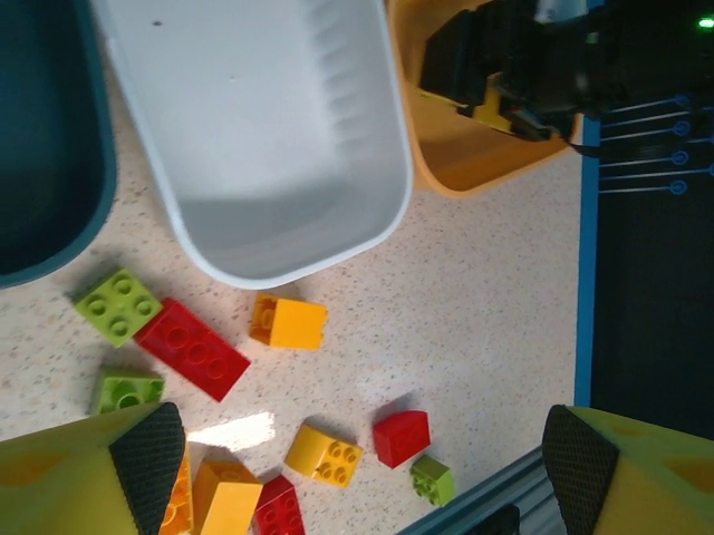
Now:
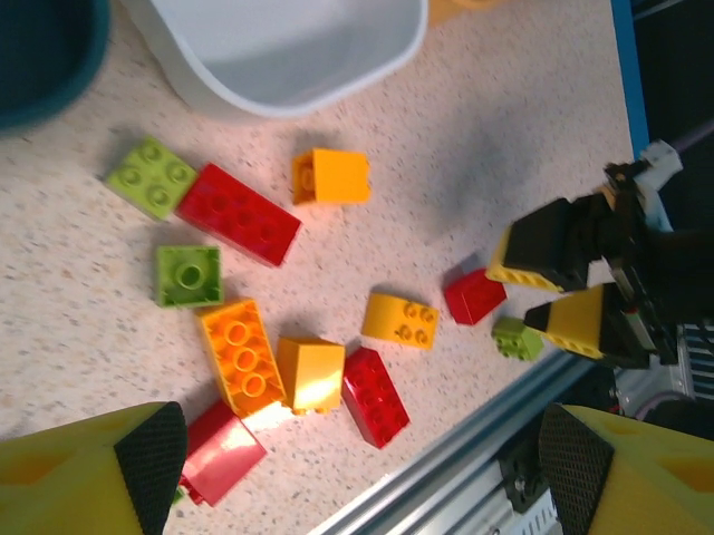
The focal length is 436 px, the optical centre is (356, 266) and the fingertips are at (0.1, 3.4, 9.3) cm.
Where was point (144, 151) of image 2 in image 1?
[117, 283]
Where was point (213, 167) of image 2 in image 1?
[179, 303]
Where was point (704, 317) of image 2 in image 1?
out of view
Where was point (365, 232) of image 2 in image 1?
[311, 366]
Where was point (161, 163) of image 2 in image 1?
[130, 296]
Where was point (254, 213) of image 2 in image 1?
[207, 350]
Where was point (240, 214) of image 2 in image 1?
[192, 349]
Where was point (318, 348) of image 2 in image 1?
[237, 485]
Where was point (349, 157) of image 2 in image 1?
[311, 307]
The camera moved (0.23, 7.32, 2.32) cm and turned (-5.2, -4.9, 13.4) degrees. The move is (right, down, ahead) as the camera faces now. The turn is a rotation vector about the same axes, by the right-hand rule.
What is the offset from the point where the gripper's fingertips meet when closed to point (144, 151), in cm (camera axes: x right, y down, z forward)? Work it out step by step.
In image 1: (117, 283)
Lens distortion: small
Corrected for the turn = (117, 283) rotated by (5.2, 4.9, -13.4) degrees = (169, 292)
Disparity in y = 292 − 151 = 141 px
Pixels from centre = 292 − 266 = 26 px
Depth = (focal length × move down − pixels from centre × move ahead) ÷ disparity = (436 × 7.32 − 26 × 2.32) ÷ 141 = (3191.52 − 60.32) ÷ 141 = 3131.2 ÷ 141 = 22.2 cm
Right of the camera ≈ -10.9 cm
Down from the camera ≈ -6.0 cm
From the fingertips = (right, down, depth) − fingertips = (-10.9, -6.0, 22.2) − (0.1, 3.4, 9.3) = (-11.0, -9.4, 12.9) cm
Between the fingers? no
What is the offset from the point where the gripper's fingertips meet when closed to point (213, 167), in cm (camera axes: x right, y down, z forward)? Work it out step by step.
In image 1: (179, 303)
Lens distortion: small
Corrected for the turn = (179, 303) rotated by (5.2, 4.9, -13.4) degrees = (230, 297)
Disparity in y = 297 − 167 = 130 px
Pixels from centre = 297 − 266 = 31 px
Depth = (focal length × move down − pixels from centre × move ahead) ÷ disparity = (436 × 7.32 − 31 × 2.32) ÷ 130 = (3191.52 − 71.92) ÷ 130 = 3119.6 ÷ 130 = 24.0 cm
Right of the camera = (x − centre x) × depth ÷ focal length = (213 − 356) × 24.0 ÷ 436 = -7.9 cm
Down from the camera = (y − centre y) × depth ÷ focal length = (167 − 266) × 24.0 ÷ 436 = -5.4 cm
From the fingertips = (right, down, depth) − fingertips = (-7.9, -5.4, 24.0) − (0.1, 3.4, 9.3) = (-8.0, -8.8, 14.7) cm
Between the fingers? no
